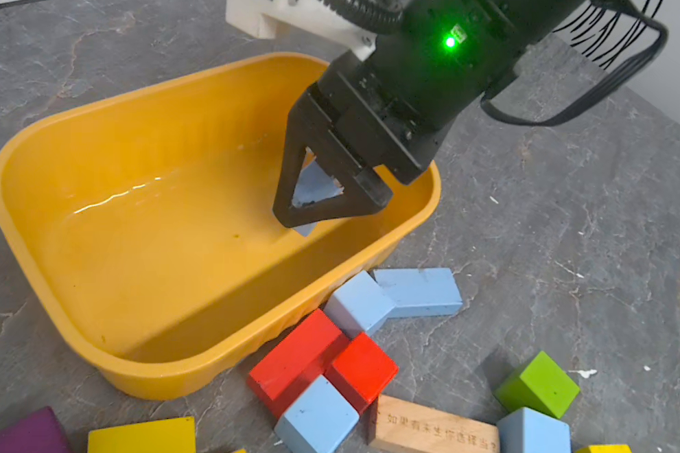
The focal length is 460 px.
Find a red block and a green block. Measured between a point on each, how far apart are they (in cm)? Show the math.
Red block: pixel (314, 343), depth ≈ 27.3 cm
Green block: pixel (538, 389), depth ≈ 27.4 cm
Difference across the image ≈ 13.6 cm
Depth difference = 27.4 − 27.3 = 0.1 cm
Total distance = √(difference across the image² + depth difference²) = √(13.6² + 0.1²) = 13.6 cm
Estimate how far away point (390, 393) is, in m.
0.284
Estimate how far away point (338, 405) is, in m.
0.241
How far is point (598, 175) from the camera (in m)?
0.465
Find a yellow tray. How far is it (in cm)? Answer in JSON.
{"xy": [131, 189], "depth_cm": 31.5}
